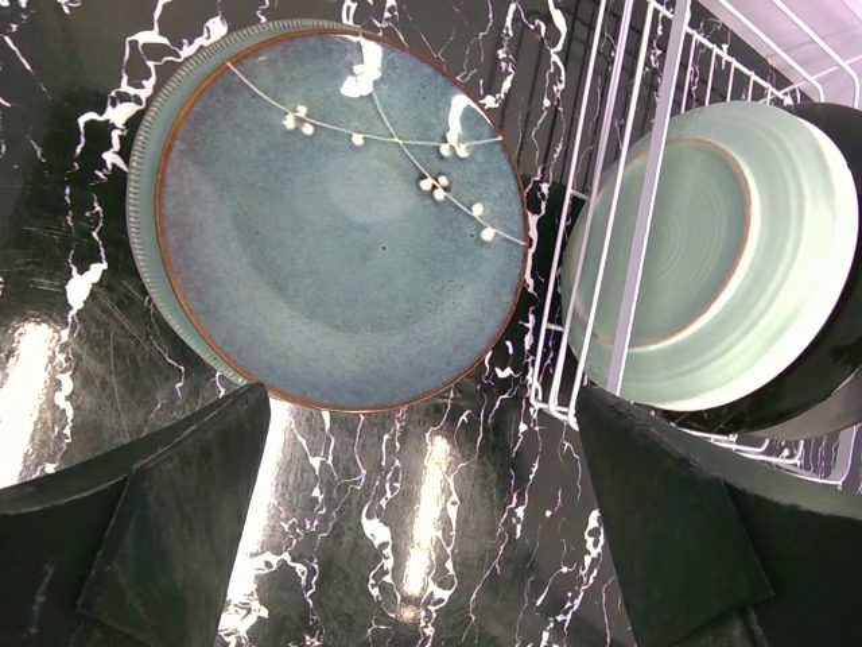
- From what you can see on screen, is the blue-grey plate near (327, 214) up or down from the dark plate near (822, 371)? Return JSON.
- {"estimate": "up"}
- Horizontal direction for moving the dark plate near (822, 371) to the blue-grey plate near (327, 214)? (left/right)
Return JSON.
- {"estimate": "left"}
